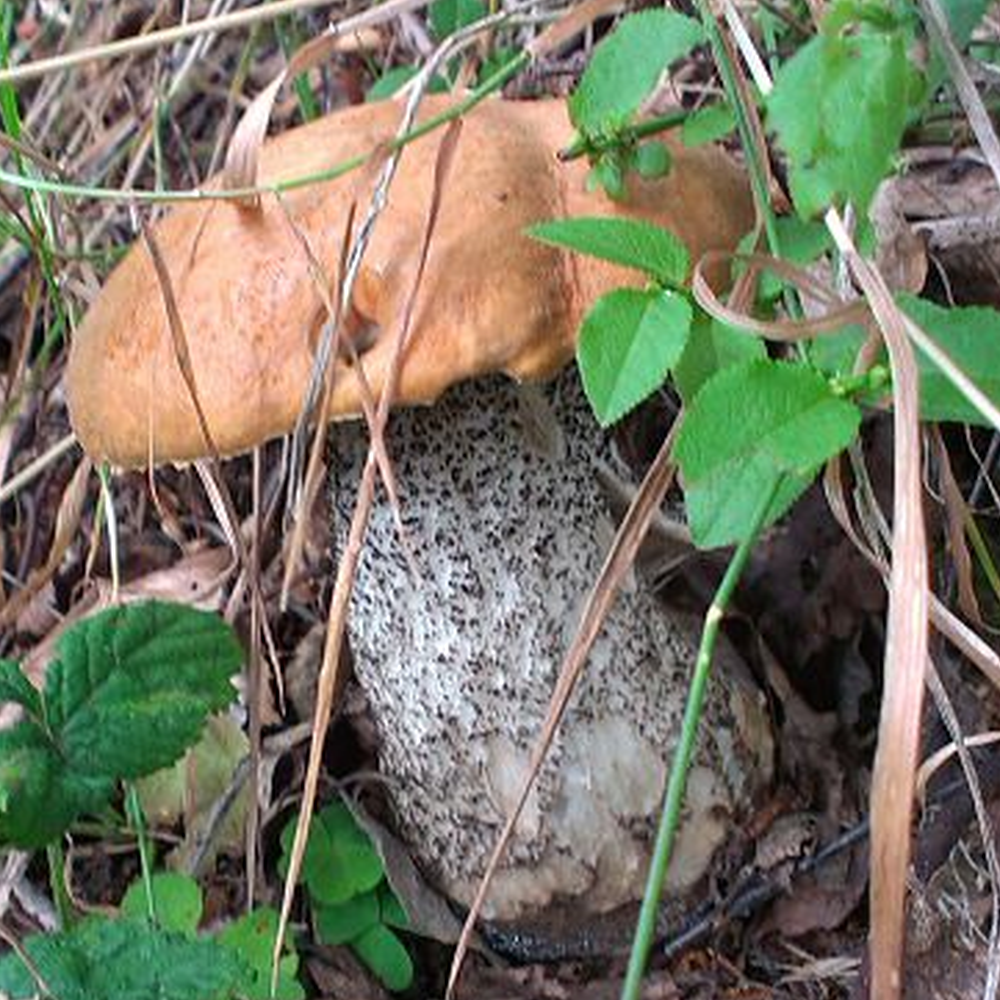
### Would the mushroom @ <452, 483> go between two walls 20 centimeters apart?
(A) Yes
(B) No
(A)

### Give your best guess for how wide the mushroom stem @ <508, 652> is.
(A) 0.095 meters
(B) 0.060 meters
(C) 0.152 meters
(B)

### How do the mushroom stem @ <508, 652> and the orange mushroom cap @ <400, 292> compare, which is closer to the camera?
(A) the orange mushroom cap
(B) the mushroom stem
(A)

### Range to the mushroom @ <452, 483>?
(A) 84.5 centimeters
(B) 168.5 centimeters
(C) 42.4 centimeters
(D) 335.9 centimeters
(C)

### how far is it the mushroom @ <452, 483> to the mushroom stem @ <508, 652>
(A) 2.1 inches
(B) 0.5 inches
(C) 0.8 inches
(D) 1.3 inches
(D)

